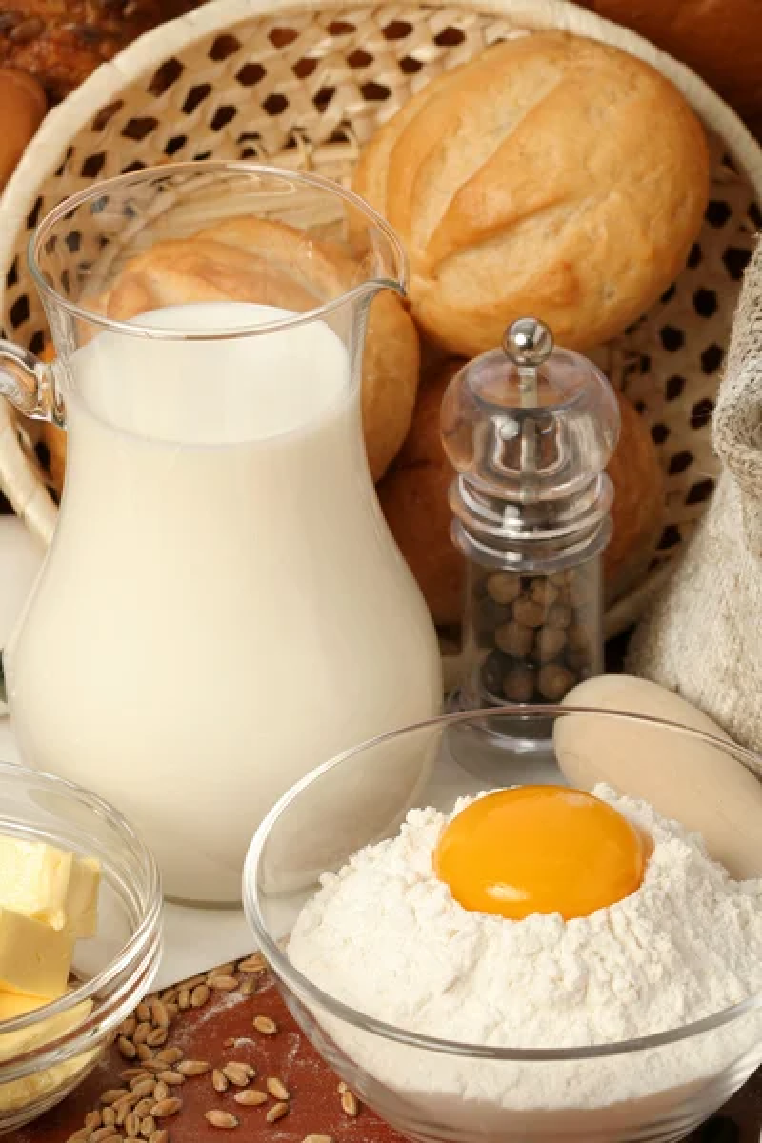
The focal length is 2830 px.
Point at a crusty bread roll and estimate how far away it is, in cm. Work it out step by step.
Pixel: (541, 189)
Endpoints: (401, 235), (701, 140)
Apparent size = √((701 − 401)² + (235 − 140)²) = 315 px
Actual size ≈ 8.7 cm
Distance = focal length × actual size ÷ apparent size = 2830 × 8.7 ÷ 315 = 78.2 cm
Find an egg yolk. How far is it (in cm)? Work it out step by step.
Pixel: (540, 854)
Endpoints: (435, 854), (648, 852)
Apparent size = √((648 − 435)² + (854 − 852)²) = 213 px
Actual size ≈ 5.0 cm
Distance = focal length × actual size ÷ apparent size = 2830 × 5.0 ÷ 213 = 66.4 cm
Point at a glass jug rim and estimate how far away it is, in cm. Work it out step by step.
Pixel: (225, 332)
Endpoints: (27, 256), (404, 252)
Apparent size = √((404 − 27)² + (256 − 252)²) = 377 px
Actual size ≈ 9.4 cm
Distance = focal length × actual size ÷ apparent size = 2830 × 9.4 ÷ 377 = 70.6 cm
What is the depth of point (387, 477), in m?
0.825
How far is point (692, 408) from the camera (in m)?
0.863
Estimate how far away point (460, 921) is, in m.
0.651
